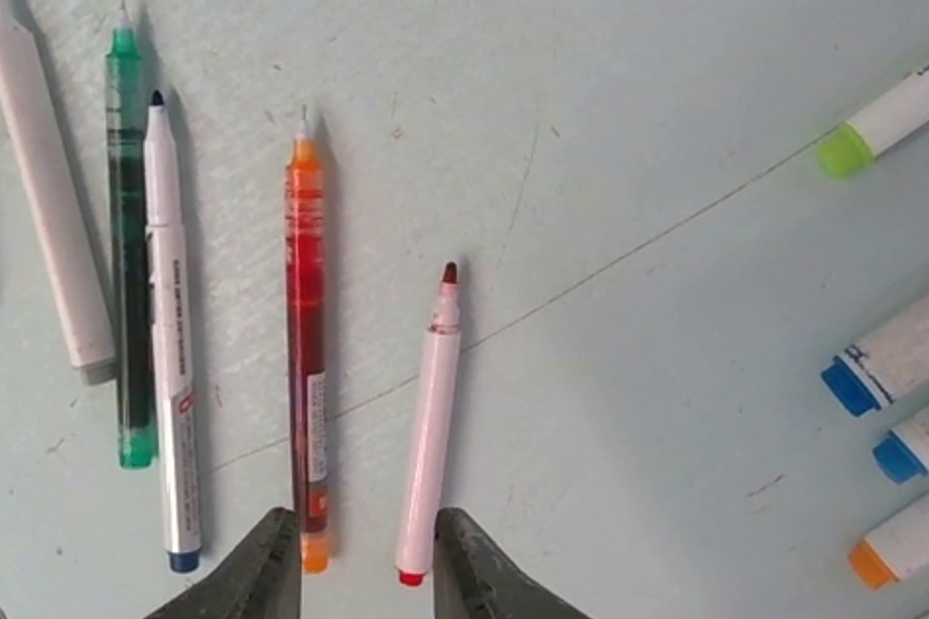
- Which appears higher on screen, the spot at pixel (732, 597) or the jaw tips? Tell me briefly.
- The jaw tips are higher in the camera image.
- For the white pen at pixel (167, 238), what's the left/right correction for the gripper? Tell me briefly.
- Just about 5.1 centimeters to the left.
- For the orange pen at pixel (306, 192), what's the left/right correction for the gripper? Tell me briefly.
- Just about 1.4 centimeters to the left.
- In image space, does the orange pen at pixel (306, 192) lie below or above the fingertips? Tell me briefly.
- The orange pen at pixel (306, 192) appears above the fingertips in the image.
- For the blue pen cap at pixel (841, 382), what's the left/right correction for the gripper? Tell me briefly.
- Just about 10.6 centimeters to the right.
